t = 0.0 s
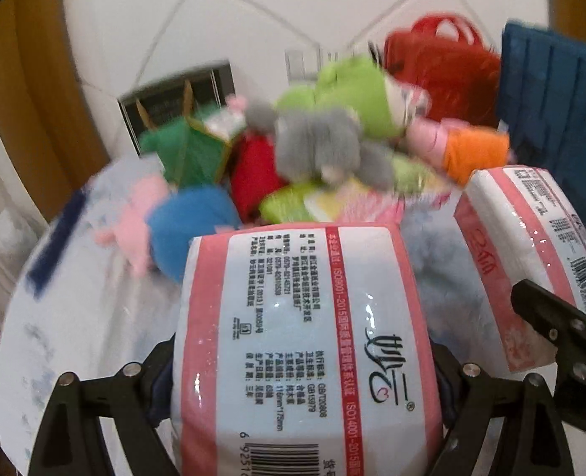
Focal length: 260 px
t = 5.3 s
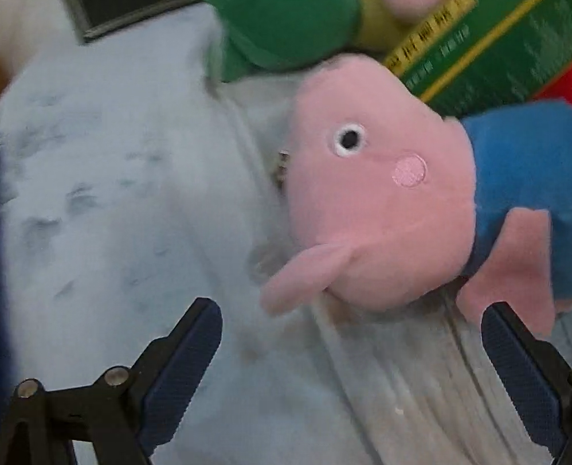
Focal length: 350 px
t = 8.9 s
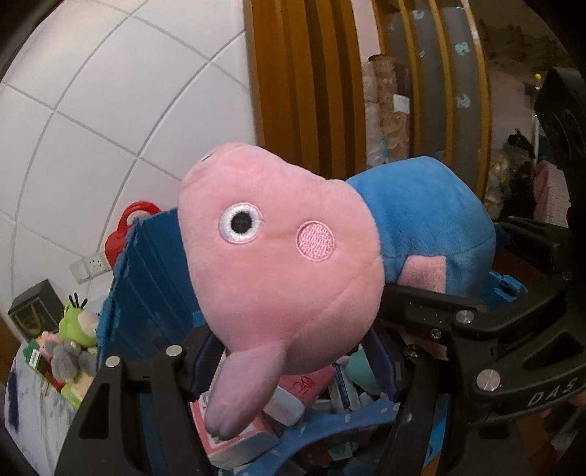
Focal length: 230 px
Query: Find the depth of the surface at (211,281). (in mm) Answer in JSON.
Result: {"answer_mm": 74}
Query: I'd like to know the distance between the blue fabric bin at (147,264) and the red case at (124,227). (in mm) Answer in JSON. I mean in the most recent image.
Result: {"answer_mm": 300}
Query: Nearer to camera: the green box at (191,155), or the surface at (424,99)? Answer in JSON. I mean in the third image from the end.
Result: {"answer": "green box at (191,155)"}
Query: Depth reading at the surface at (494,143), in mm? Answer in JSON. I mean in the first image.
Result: {"answer_mm": 263}
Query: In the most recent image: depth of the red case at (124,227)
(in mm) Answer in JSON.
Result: {"answer_mm": 540}
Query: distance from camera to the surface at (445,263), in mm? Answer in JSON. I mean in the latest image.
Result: {"answer_mm": 78}
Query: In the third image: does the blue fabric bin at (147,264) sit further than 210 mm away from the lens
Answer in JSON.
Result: {"answer": true}
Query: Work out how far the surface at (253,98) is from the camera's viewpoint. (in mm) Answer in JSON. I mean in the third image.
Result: {"answer_mm": 675}
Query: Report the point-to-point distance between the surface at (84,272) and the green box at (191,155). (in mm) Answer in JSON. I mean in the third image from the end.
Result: {"answer_mm": 271}
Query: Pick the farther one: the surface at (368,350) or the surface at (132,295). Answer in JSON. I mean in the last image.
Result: {"answer": "surface at (132,295)"}
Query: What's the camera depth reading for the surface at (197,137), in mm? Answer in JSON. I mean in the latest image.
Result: {"answer_mm": 663}
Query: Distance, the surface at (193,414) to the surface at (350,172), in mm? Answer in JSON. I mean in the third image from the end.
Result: {"answer_mm": 223}
